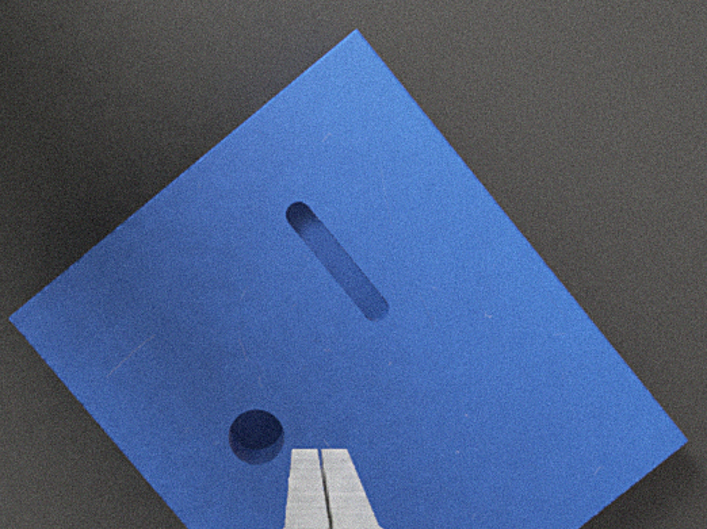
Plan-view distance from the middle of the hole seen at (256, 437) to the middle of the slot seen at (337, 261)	4.6 centimetres
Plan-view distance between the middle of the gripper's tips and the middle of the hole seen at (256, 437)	1.3 centimetres
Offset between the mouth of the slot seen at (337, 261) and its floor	0.6 centimetres
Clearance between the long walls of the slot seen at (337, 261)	0.6 centimetres
